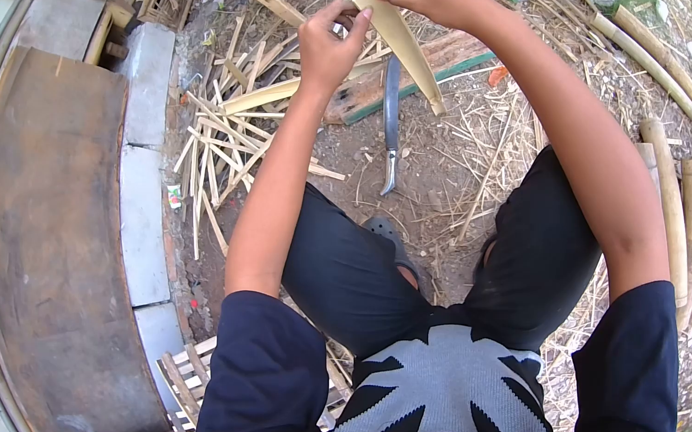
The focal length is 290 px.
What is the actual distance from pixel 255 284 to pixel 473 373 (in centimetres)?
26.2

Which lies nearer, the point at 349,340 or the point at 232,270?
the point at 232,270

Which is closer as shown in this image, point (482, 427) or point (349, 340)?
point (482, 427)

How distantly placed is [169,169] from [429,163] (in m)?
1.00

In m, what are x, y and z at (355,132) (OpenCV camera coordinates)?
(0.026, -0.245, 0.816)

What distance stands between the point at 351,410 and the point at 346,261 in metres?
0.20

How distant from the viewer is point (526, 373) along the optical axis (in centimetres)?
29.0

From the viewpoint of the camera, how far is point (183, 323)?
3.208ft

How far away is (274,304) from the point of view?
0.30 m

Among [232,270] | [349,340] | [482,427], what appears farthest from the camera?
[349,340]

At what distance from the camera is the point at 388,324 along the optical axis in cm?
43.7

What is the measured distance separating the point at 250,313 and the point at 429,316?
1.102ft

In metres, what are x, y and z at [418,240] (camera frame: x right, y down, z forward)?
(0.195, 0.066, 0.745)

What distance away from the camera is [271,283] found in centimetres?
31.4

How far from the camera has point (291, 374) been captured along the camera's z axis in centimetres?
23.3

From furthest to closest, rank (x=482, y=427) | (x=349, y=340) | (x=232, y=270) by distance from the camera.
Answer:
(x=349, y=340)
(x=232, y=270)
(x=482, y=427)

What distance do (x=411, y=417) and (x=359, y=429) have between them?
0.175ft

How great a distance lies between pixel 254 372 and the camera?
0.22 meters

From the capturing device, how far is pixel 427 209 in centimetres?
73.6

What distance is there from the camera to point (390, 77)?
0.70m

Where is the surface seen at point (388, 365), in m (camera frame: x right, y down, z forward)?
(0.058, 0.215, 0.364)

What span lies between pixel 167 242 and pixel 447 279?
3.390 feet
